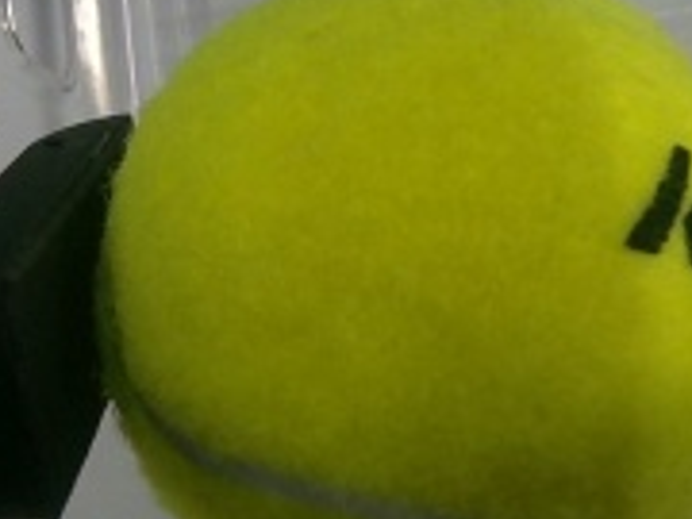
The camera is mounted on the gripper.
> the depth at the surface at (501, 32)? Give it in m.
0.071
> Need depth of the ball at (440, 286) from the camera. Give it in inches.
2.6
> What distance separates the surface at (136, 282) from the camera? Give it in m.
0.075
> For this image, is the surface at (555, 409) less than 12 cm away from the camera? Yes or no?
yes
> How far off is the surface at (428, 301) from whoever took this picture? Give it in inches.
2.6
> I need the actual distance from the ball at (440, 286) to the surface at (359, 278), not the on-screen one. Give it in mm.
6
